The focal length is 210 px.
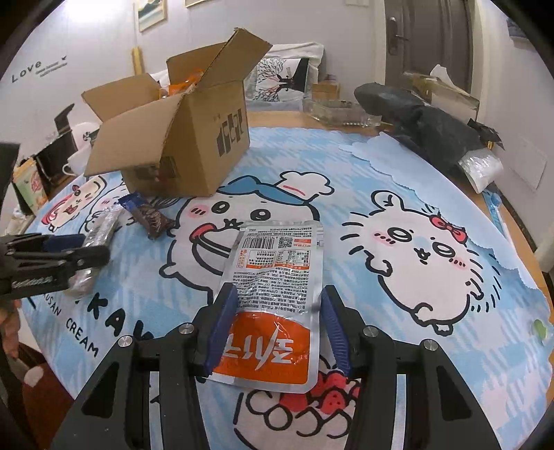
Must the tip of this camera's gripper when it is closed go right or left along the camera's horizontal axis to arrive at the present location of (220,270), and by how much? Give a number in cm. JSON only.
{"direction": "left", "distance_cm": 4.2}

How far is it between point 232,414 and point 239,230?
0.140 meters

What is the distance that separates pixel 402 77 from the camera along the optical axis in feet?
3.914

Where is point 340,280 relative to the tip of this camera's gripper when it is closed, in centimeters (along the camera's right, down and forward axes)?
(4.2, -0.7, 1.0)

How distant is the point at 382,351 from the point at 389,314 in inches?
2.55

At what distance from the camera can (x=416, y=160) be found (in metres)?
0.254

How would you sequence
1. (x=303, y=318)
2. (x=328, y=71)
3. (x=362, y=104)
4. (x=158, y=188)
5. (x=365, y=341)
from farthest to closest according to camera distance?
(x=328, y=71) > (x=362, y=104) > (x=158, y=188) > (x=303, y=318) > (x=365, y=341)

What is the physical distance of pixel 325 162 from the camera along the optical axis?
0.888 feet

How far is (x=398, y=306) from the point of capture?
119mm

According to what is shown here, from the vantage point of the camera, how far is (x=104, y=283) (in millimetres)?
140

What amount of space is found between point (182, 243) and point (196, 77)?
269 millimetres

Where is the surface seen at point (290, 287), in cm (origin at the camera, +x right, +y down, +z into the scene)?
(0.9, 3.3, 13.4)

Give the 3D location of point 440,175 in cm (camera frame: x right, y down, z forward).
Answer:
(22.4, -8.3, 22.0)

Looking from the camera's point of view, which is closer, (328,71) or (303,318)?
(303,318)

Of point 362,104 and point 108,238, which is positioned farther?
point 362,104

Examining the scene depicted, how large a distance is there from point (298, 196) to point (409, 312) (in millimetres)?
149

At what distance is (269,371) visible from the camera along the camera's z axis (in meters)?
0.097

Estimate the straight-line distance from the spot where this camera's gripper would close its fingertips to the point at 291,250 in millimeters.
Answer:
39

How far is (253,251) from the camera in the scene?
6.26 inches

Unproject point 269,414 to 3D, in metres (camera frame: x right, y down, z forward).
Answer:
(-0.004, 0.090, 0.080)

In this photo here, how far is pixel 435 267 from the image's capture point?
13.8 cm

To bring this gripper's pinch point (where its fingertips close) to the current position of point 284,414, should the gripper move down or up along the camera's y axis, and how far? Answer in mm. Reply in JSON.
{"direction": "down", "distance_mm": 53}

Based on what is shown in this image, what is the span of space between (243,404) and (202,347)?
0.049m

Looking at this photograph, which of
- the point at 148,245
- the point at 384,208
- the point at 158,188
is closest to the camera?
the point at 148,245

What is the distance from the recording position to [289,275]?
14.1 cm

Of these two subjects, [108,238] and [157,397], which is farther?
[108,238]

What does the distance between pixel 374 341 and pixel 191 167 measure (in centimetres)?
20.5
